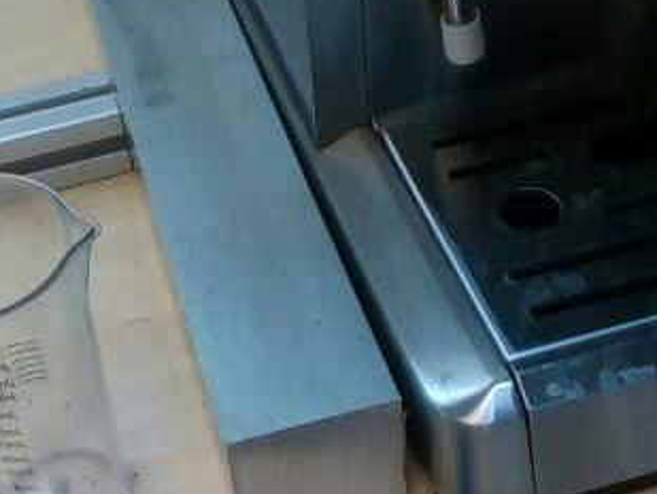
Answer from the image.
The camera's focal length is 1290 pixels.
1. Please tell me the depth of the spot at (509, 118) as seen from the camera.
The camera is 43.1cm from the spot at (509, 118).
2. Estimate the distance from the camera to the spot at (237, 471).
Around 35.6cm.
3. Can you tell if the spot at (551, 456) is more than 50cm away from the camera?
No.
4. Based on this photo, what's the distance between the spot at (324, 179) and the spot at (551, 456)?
About 12.3cm apart.
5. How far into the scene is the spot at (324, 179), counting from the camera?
Roughly 42.6cm.
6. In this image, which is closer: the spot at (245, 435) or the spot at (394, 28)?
The spot at (245, 435), it seems.
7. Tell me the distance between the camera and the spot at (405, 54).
Maybe 42.2cm.
